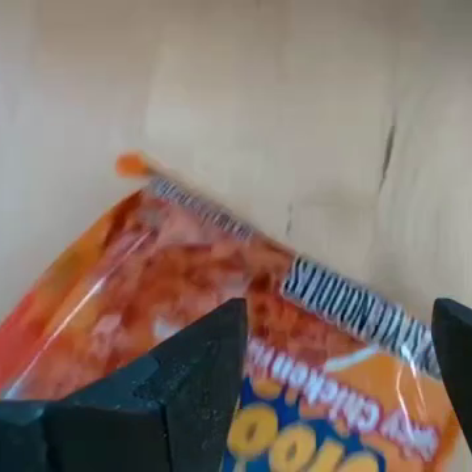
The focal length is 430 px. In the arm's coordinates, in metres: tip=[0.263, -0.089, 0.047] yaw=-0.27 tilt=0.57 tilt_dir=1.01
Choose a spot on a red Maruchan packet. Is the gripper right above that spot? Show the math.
Red Maruchan packet: pixel (342, 399)
Where the gripper would land: (317, 316)
Error right in the picture ≈ 0.007 m
Error up in the picture ≈ -0.025 m
Picture right, in the arm's axes = (cos(yaw), sin(yaw)) = (cos(-0.27), sin(-0.27)) = (0.964, -0.267)
Picture up, in the arm's axes = (-sin(yaw), cos(yaw)) = (0.267, 0.964)
Move = error right × picture right + error up × picture up = 0.007 × (0.964, -0.267) + (-0.025) × (0.267, 0.964) = (0.000, -0.026) m
Target = tip + move = (0.263, -0.089) + (0.000, -0.026) = (0.263, -0.115) m
Distance to move = √(0.000² + (-0.026)²) = 0.026 m
Lined up (within 0.02 m)? 0.026 ≥ 0.02, so no
